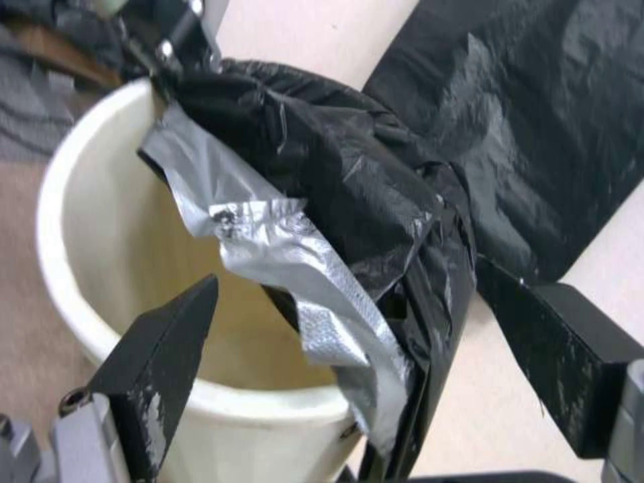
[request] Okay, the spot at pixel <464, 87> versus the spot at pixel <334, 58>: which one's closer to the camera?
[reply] spot at pixel <464, 87>
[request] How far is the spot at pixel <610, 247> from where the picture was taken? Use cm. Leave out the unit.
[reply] 41.1
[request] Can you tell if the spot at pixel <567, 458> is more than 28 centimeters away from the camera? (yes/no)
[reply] yes
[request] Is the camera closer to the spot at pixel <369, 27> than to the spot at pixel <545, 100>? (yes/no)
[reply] no
